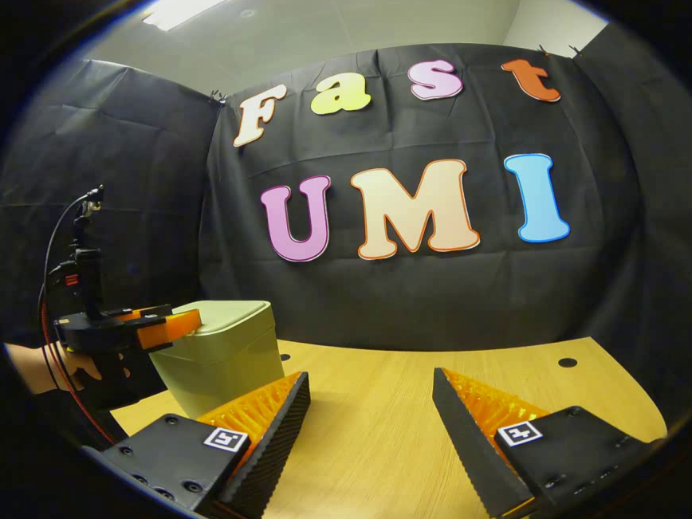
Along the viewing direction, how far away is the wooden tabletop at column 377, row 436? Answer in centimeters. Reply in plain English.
Relative to the camera, the wooden tabletop at column 377, row 436 sits at a depth of 37.5 cm.
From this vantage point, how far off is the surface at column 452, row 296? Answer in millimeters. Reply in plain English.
The distance between the lens and the surface at column 452, row 296 is 688 mm.
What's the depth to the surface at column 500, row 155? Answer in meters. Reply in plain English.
The surface at column 500, row 155 is at a depth of 0.612 m.
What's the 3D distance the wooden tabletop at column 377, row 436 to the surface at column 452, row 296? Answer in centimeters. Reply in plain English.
The surface at column 452, row 296 lies at a distance from the wooden tabletop at column 377, row 436 of about 48.2 cm.
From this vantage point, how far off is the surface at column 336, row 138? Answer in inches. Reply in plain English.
The surface at column 336, row 138 has a depth from the camera of 31.8 in.
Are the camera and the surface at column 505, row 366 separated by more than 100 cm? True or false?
false
